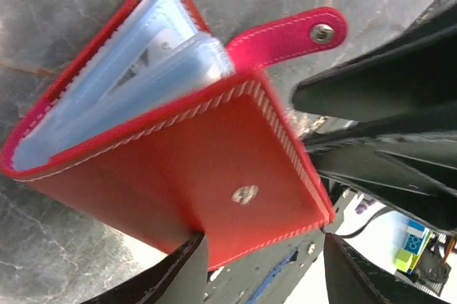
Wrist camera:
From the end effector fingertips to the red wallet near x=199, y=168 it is 5.5 cm.
